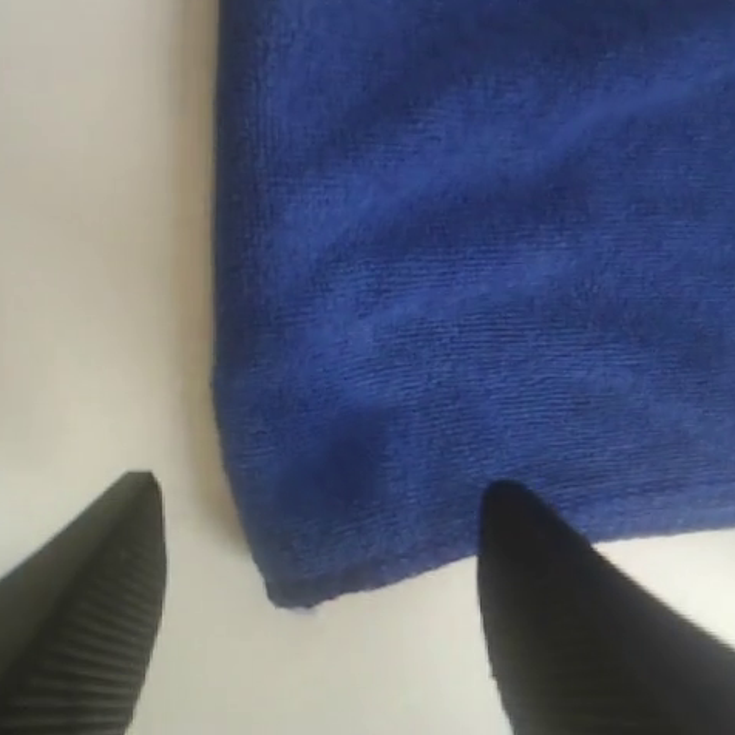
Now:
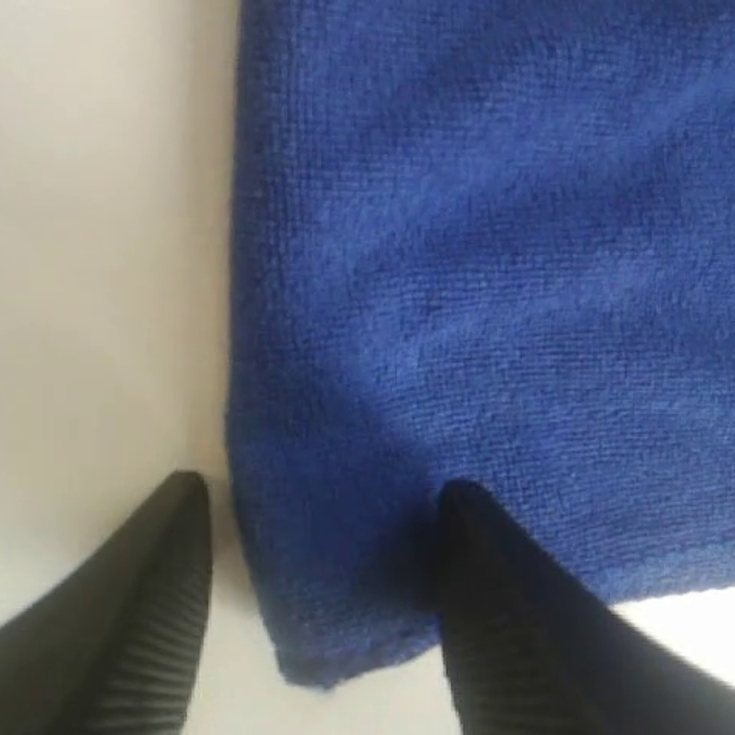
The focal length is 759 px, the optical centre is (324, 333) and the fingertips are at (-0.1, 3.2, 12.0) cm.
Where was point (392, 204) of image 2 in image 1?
[346, 206]
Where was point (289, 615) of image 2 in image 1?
[273, 545]
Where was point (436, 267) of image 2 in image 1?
[384, 257]
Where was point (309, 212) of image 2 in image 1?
[277, 212]
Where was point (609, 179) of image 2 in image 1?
[526, 185]
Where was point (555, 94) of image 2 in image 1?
[475, 118]
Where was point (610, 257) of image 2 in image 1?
[529, 248]
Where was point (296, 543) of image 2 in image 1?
[275, 486]
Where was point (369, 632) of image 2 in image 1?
[345, 557]
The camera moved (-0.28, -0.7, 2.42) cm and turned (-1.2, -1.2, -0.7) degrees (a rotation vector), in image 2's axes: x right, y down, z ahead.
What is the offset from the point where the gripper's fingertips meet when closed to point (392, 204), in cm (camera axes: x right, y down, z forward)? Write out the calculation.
In image 1: (346, 206)
Lens distortion: small
With the camera's turn undone = (346, 206) rotated by (1.2, 1.2, 0.7) degrees = (364, 190)
Parallax in x = 364 - 392 = -28 px
Pixels from centre = 364 - 324 = 40 px
Depth = (focal length * move right - pixels from centre * move ahead) / parallax = (759 * (-0.28) - 40 * 2.42) / (-28) = (-212.52 - 96.8) / (-28) = -309.32 / (-28) = 11.0 cm
Right of the camera = (x - centre x) * depth / focal length = (392 - 324) * 11.0 / 759 = 1.0 cm
Down from the camera = (y - centre y) * depth / focal length = (204 - 333) * 11.0 / 759 = -1.9 cm
From the fingertips = (right, down, depth) - fingertips = (1.0, -1.9, 11.0) - (-0.1, 3.2, 12.0) = (1.1, -5.1, -1.0) cm
Between the fingers? no
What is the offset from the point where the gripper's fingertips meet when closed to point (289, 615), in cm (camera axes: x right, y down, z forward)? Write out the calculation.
In image 1: (273, 545)
Lens distortion: small
With the camera's turn undone = (273, 545) rotated by (1.2, 1.2, 0.7) degrees = (287, 527)
Parallax in y = 527 - 615 = -88 px
Pixels from centre = 527 - 333 = 194 px
Depth = (focal length * move down - pixels from centre * move ahead) / parallax = (759 * (-0.7) - 194 * 2.42) / (-88) = (-531.3 - 469.48) / (-88) = -1000.78 / (-88) = 11.4 cm
Right of the camera = (x - centre x) * depth / focal length = (289 - 324) * 11.4 / 759 = -0.5 cm
Down from the camera = (y - centre y) * depth / focal length = (615 - 333) * 11.4 / 759 = 4.2 cm
From the fingertips = (right, down, depth) - fingertips = (-0.5, 4.2, 11.4) - (-0.1, 3.2, 12.0) = (-0.4, 1.0, -0.6) cm
Between the fingers? yes
